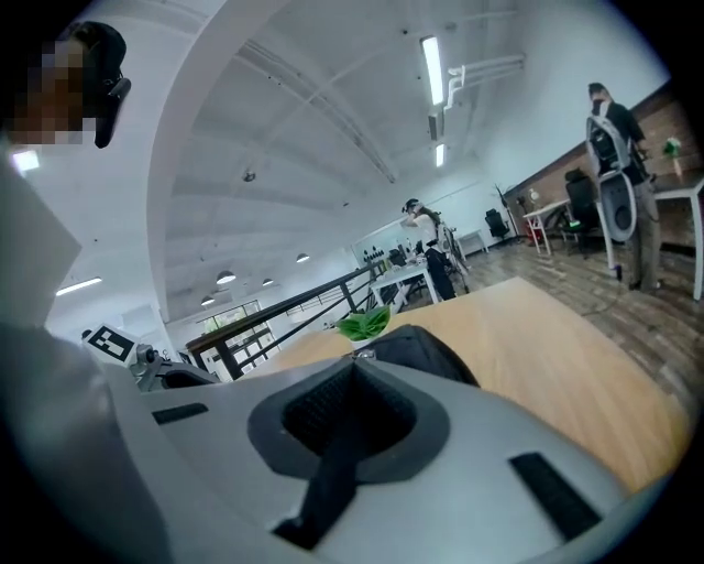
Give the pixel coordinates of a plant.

x=365, y=323

